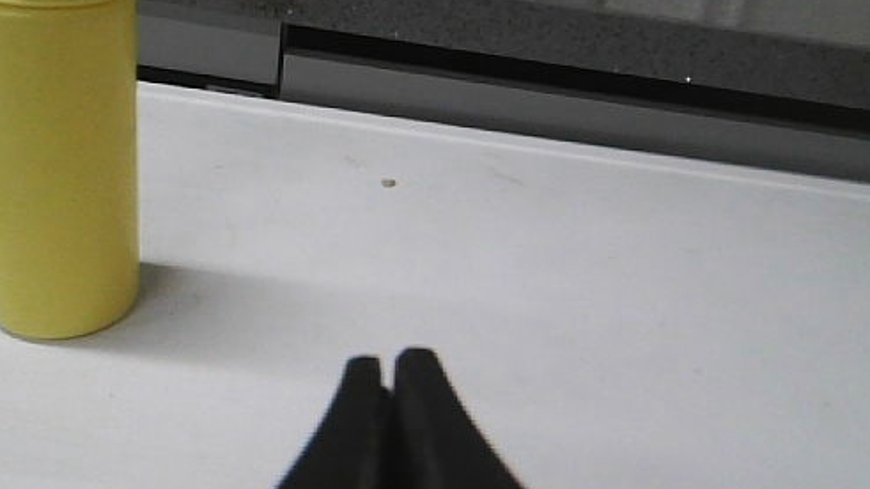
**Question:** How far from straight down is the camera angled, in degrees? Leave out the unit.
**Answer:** 57

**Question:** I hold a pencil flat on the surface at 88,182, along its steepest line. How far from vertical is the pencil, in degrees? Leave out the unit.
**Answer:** 1

